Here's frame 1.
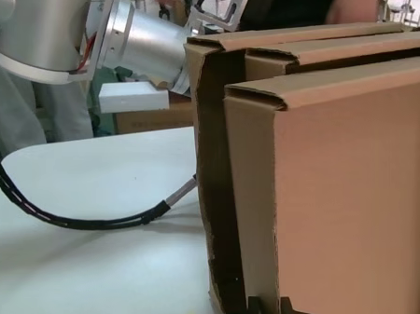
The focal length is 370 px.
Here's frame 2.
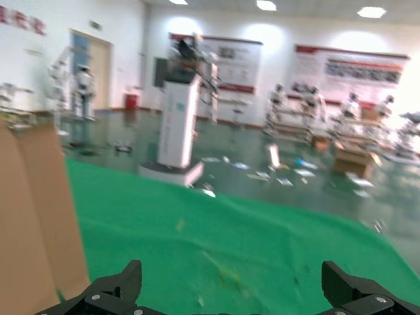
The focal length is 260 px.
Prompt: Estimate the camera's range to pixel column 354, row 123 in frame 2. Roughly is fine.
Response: approx. 625 cm

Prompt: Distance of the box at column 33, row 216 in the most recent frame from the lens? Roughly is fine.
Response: approx. 34 cm

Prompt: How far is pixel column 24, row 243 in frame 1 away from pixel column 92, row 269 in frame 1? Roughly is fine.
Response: approx. 11 cm

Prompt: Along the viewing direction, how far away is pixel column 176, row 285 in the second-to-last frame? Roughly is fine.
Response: approx. 39 cm

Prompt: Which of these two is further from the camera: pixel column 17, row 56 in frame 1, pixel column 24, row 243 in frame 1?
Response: pixel column 24, row 243 in frame 1

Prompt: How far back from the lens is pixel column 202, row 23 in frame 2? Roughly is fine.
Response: approx. 670 cm

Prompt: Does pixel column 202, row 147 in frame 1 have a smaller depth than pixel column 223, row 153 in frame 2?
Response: yes

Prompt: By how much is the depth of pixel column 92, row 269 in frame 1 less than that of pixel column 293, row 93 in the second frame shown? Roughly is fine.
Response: 611 cm

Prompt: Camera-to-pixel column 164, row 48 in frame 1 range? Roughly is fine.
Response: approx. 37 cm

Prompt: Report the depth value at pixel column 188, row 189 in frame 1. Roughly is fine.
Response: approx. 49 cm

